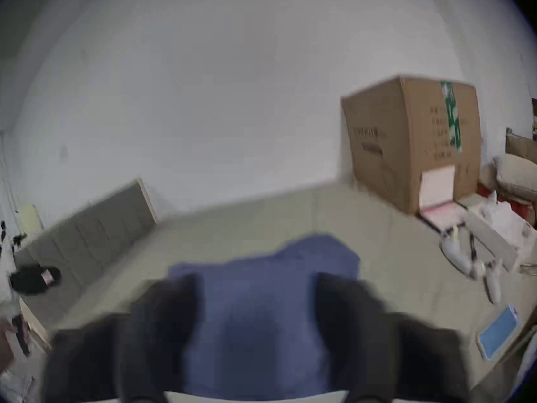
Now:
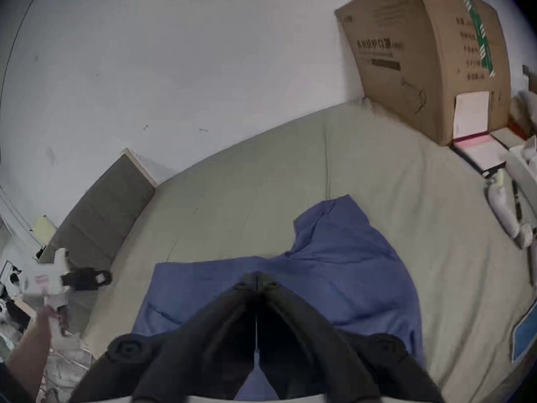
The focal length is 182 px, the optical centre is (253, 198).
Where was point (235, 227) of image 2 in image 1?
[233, 262]
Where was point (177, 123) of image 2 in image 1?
[192, 169]
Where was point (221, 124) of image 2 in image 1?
[229, 180]
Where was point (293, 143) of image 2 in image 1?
[288, 207]
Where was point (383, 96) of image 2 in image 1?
[367, 176]
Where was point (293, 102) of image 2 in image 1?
[293, 174]
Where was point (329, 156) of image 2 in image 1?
[315, 220]
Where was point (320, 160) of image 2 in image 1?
[308, 222]
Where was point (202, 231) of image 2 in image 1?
[203, 262]
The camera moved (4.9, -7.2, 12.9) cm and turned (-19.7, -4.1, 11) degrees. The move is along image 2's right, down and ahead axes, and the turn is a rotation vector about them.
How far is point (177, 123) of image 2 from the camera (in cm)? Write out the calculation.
Same point in image 1: (192, 169)
Lens distortion: too large to triangulate
Depth by eye ~ 97.5 cm
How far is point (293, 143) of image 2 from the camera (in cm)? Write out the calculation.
Same point in image 1: (288, 207)
Lens distortion: small
Corrected for the turn = (288, 207) rotated by (19.7, 4.1, -11) degrees = (299, 134)
Disparity in y = 134 - 143 = -9 px, too small to triangulate
Depth by eye ~ 71.8 cm
